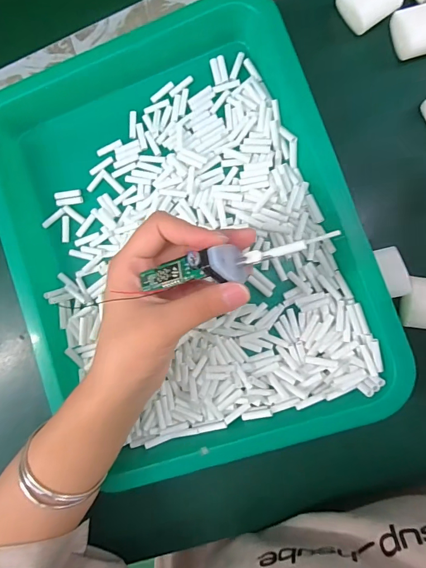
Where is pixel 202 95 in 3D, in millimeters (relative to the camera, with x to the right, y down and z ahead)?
(-8, -156, 294)

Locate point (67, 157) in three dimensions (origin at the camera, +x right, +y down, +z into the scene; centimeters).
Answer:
(-13.3, -11.6, 32.3)

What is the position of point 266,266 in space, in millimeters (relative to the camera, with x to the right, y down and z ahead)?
(41, -15, 291)

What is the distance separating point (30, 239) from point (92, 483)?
18.9 cm

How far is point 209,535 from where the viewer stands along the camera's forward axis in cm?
31.0

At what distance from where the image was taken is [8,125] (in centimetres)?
28.9

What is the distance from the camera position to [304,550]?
244 millimetres

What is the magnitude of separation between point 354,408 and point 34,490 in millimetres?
217

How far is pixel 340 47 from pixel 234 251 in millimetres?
218

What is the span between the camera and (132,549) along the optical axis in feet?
0.987

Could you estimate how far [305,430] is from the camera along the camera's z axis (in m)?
0.271

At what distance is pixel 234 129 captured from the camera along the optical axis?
289 mm

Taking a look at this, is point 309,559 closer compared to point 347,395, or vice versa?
point 309,559

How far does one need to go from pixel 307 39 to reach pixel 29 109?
23.8 centimetres

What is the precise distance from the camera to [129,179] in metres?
0.299

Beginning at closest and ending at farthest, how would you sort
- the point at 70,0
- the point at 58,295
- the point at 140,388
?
1. the point at 140,388
2. the point at 58,295
3. the point at 70,0

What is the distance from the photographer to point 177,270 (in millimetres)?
193

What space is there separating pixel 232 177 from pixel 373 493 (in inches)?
10.63

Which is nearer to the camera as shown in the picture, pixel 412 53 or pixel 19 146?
pixel 412 53

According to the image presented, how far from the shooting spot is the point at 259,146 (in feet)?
0.949

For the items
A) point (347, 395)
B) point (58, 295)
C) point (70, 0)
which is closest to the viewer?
point (347, 395)

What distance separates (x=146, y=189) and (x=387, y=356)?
21.9 cm

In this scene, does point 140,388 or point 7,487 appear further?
point 7,487
